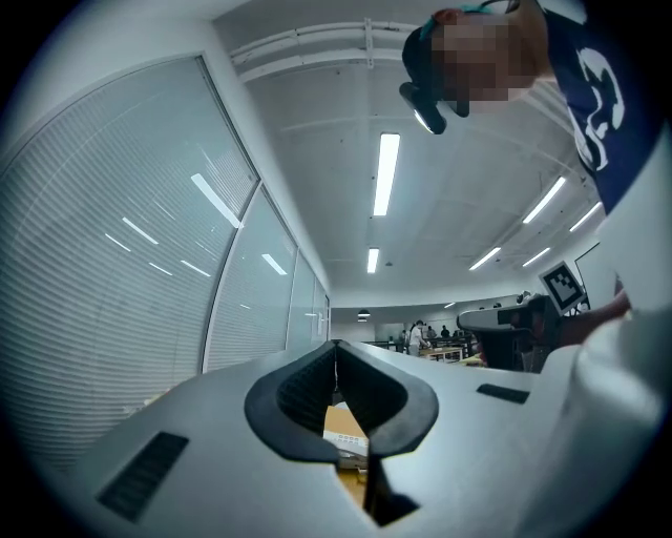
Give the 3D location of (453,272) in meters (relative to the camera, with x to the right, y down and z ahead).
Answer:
(4.153, 0.197, 4.835)

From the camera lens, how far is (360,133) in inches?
73.76

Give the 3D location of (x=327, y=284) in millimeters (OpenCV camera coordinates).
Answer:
(-238, 511, 4684)

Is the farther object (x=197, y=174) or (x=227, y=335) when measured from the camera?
(x=227, y=335)

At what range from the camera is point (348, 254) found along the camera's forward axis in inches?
190.78

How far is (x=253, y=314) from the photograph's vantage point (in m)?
1.156

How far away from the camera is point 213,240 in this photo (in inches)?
30.94

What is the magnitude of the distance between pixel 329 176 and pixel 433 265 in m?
4.514

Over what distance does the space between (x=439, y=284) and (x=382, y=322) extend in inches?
92.80

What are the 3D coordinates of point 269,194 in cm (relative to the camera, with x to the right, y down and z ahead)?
(-62.6, -68.9, 137.3)

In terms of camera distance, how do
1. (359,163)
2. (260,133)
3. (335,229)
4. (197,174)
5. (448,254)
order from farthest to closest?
(448,254) > (335,229) > (359,163) > (260,133) > (197,174)

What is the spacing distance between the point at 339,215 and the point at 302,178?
1176mm

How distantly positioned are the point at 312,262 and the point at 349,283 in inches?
91.17

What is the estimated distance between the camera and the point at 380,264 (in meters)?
5.139

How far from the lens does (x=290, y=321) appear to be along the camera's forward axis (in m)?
1.871

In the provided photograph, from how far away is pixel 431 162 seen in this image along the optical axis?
2.156 metres

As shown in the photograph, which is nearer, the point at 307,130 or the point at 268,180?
the point at 268,180

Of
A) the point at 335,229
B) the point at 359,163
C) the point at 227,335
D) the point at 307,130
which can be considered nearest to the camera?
the point at 227,335

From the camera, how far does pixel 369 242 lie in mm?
4294

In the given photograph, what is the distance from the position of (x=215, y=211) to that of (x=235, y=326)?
2.455ft

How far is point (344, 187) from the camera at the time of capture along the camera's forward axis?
276.3 cm

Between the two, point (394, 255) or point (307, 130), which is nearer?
point (307, 130)

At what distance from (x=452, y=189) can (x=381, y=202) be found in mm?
1878
